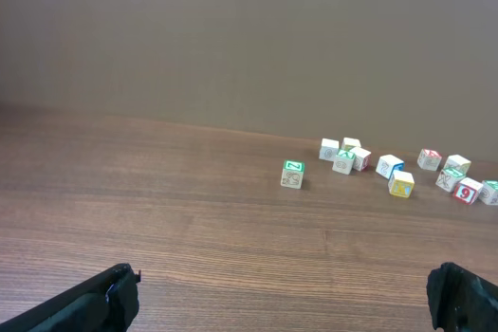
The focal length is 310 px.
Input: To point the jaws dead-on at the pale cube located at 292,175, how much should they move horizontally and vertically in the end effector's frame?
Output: 0.006 metres right; 0.135 metres down.
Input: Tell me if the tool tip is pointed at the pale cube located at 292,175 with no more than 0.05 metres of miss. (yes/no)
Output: No.
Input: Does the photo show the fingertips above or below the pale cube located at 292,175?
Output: Below.
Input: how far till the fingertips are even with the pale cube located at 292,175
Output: 0.337 metres forward.
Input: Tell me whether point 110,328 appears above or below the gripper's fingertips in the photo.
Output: Below.
